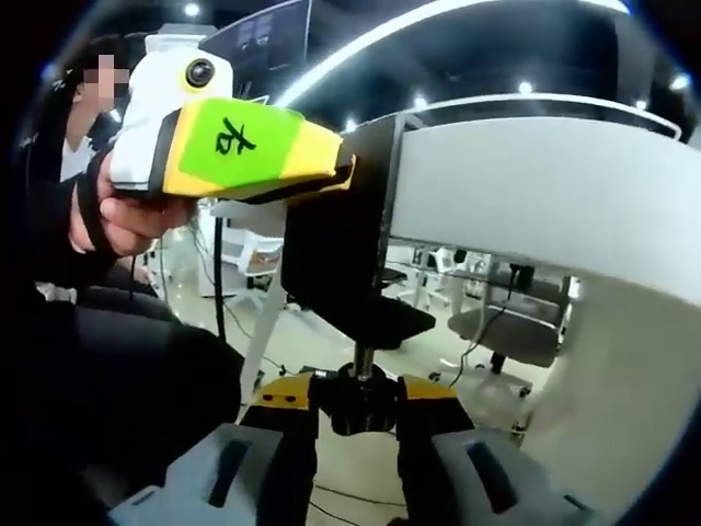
the black clamp fixture located at <334, 247> range from camera: 5.6 cm
the white desk located at <548, 186> z distance from camera: 2.4 cm
the white leg located at <257, 340> observed depth: 65.5 cm
the point at <305, 368> depth estimate: 102.8 cm
which nearer the point at <206, 167> or the round black screw knob located at <359, 408>: the point at <206, 167>
the point at <389, 193> camera depth: 4.4 cm
the point at <412, 352> distance to camera: 132.4 cm
